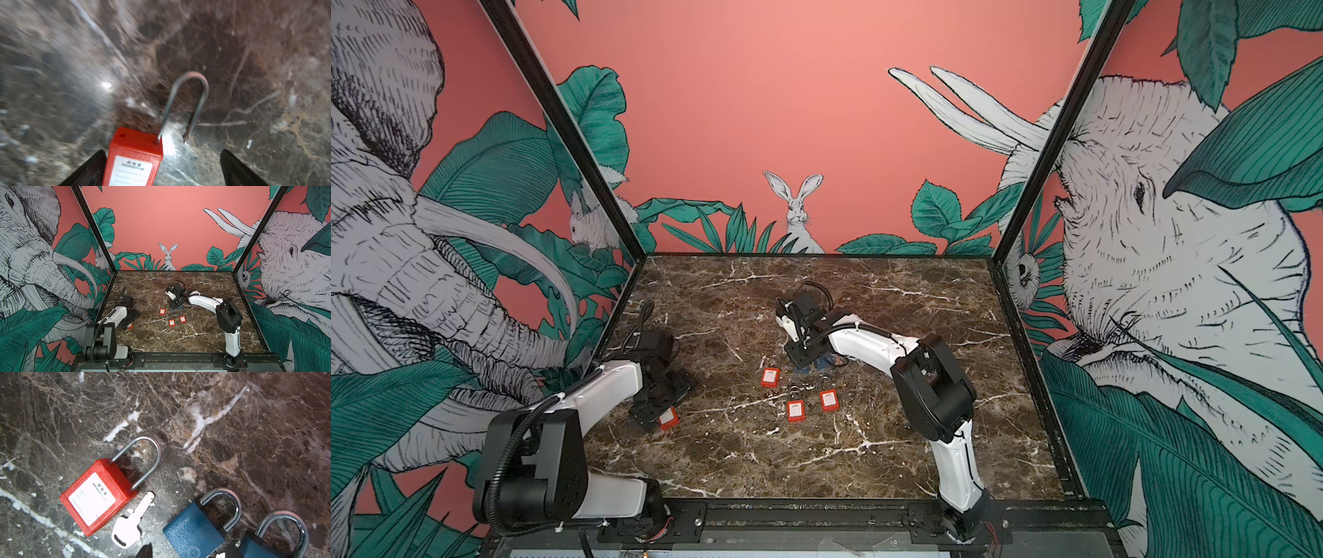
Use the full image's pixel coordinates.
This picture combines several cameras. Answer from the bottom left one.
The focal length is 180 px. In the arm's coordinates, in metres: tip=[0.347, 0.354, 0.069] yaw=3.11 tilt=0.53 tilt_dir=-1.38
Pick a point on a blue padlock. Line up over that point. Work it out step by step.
Blue padlock: at (196, 533)
Spot straight below the gripper: (191, 527)
Gap right in the picture ≈ 0.004 m
Gap up in the picture ≈ -0.005 m
Picture right, in the arm's axes = (cos(yaw), sin(yaw)) = (cos(3.11), sin(3.11)) = (-1.000, 0.032)
Picture up, in the arm's axes = (-sin(yaw), cos(yaw)) = (-0.032, -1.000)
Move = gap right · picture right + gap up · picture up = 0.004 · (-1.000, 0.032) + (-0.005) · (-0.032, -1.000) = (-0.004, 0.005) m
New position = tip + move = (0.347, 0.354) + (-0.004, 0.005) = (0.343, 0.359) m
Distance to move = √((-0.004)² + 0.005²) = 0.006 m
Lined up already (within 0.02 m)? 0.006 < 0.02, so yes
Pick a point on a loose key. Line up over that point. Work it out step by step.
Loose key: at (128, 524)
Spot straight below the gripper: (191, 527)
Gap right in the picture ≈ -0.056 m
Gap up in the picture ≈ -0.005 m
Picture right, in the arm's axes = (cos(yaw), sin(yaw)) = (cos(3.11), sin(3.11)) = (-1.000, 0.032)
Picture up, in the arm's axes = (-sin(yaw), cos(yaw)) = (-0.032, -1.000)
Move = gap right · picture right + gap up · picture up = -0.056 · (-1.000, 0.032) + (-0.005) · (-0.032, -1.000) = (0.056, 0.003) m
New position = tip + move = (0.347, 0.354) + (0.056, 0.003) = (0.403, 0.357) m
Distance to move = √(0.056² + 0.003²) = 0.056 m
Lined up already (within 0.02 m)? 0.056 ≥ 0.02, so no
